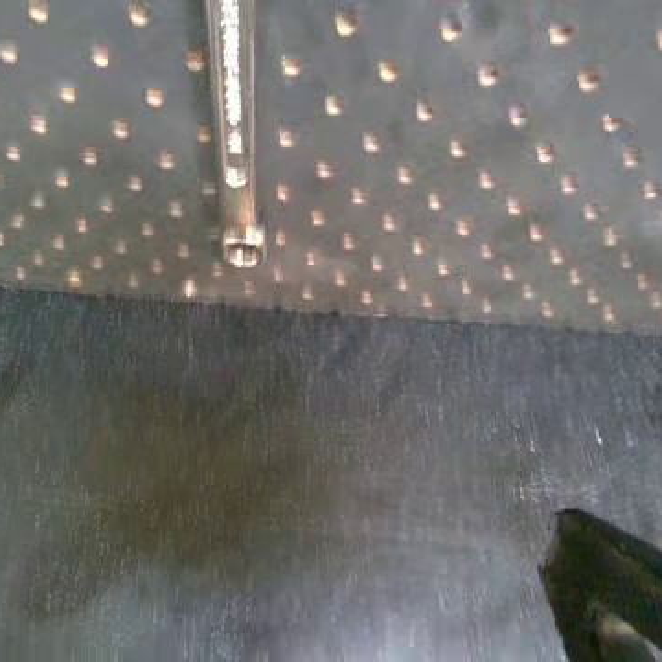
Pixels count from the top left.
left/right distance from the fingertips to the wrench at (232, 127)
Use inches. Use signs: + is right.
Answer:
-0.4
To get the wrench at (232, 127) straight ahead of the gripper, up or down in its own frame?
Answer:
up
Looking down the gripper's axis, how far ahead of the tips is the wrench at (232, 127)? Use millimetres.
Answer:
120
